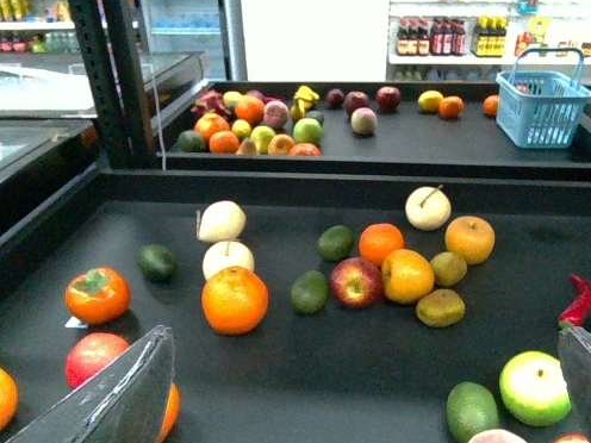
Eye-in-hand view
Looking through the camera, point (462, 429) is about 0.50m away.
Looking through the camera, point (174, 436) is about 0.56m away.
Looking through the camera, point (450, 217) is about 0.99m away.
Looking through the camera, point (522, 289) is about 0.75m away.
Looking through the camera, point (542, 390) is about 0.51m away.
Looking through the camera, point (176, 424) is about 0.57m away.
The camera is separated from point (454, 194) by 0.99m.
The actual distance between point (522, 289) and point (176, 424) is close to 0.56m.
